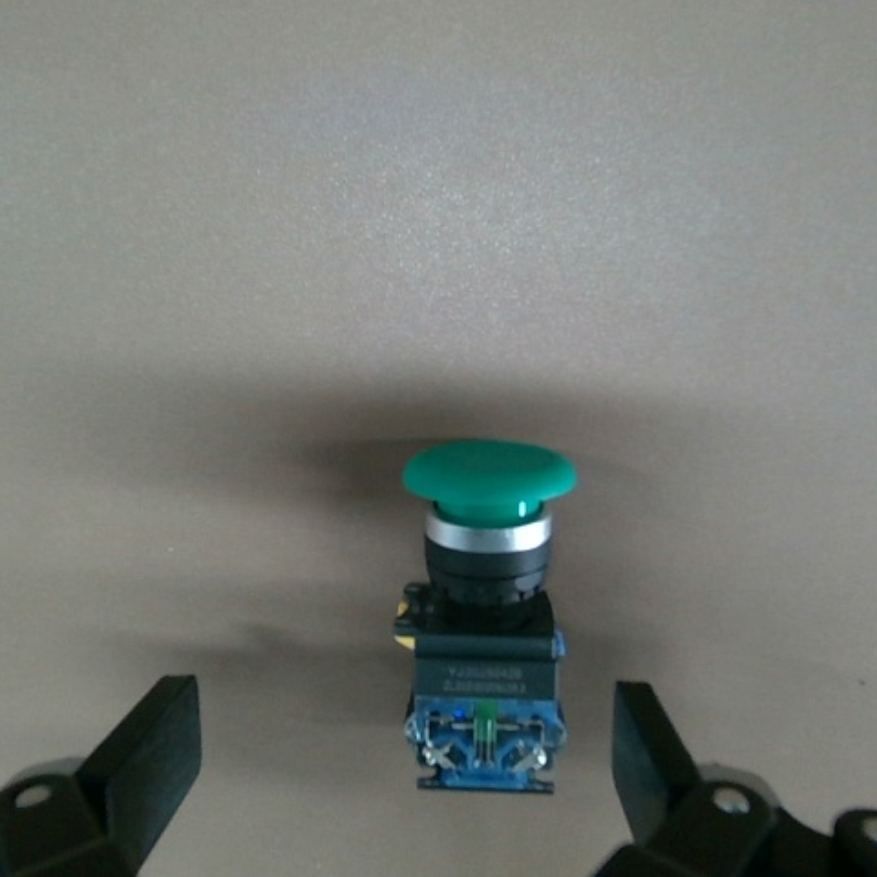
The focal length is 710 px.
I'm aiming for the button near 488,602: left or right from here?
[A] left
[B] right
[B] right
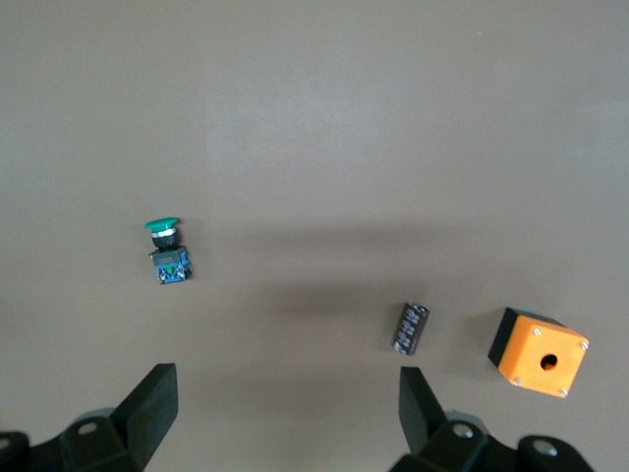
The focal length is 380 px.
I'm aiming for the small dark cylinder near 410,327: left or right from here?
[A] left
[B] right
[B] right
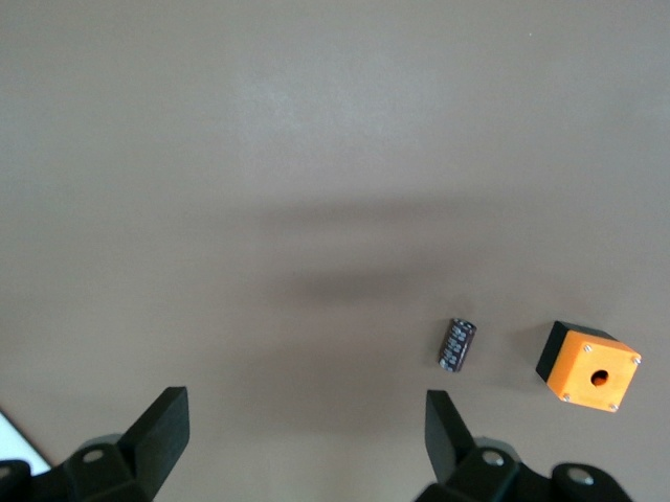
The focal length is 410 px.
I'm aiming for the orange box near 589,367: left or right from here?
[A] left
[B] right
[B] right
